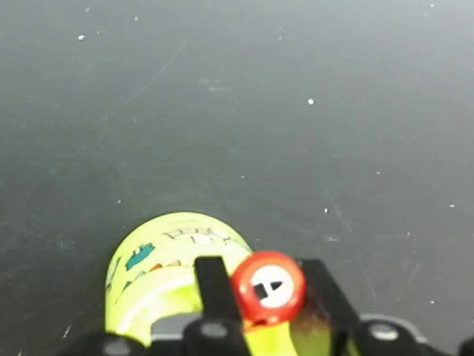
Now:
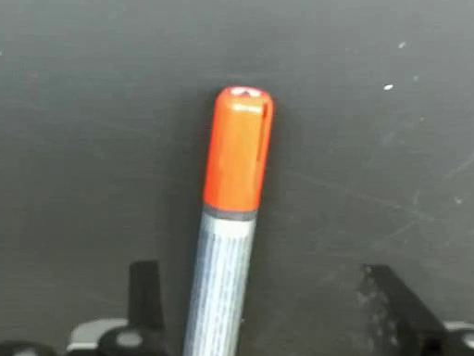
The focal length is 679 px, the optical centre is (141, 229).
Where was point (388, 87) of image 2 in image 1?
[81, 37]
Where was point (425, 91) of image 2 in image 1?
[105, 41]
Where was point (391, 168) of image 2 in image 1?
[88, 93]
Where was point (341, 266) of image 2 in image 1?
[60, 164]
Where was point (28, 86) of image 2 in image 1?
out of view
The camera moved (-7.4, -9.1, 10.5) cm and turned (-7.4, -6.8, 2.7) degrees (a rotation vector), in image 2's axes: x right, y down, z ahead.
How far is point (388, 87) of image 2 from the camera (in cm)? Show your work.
Match in image 1: (81, 37)
Lens distortion: small
With the camera's turn undone = (81, 37) rotated by (7.4, 6.8, -2.7) degrees = (149, -60)
Shift in x = 149 - 388 = -239 px
Pixels from centre = 149 - 141 = 8 px
Depth = (focal length × move right - pixels from centre × move ahead) / shift = (679 × (-7.4) - 8 × 10.5) / (-239) = (-5024.6 - 84) / (-239) = -5108.6 / (-239) = 21.4 cm
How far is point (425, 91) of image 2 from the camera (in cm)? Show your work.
Match in image 1: (105, 41)
Lens distortion: small
With the camera's turn undone = (105, 41) rotated by (7.4, 6.8, -2.7) degrees = (175, -57)
Shift in x = 175 - 425 = -250 px
Pixels from centre = 175 - 141 = 34 px
Depth = (focal length × move right - pixels from centre × move ahead) / shift = (679 × (-7.4) - 34 × 10.5) / (-250) = (-5024.6 - 357) / (-250) = -5381.6 / (-250) = 21.5 cm
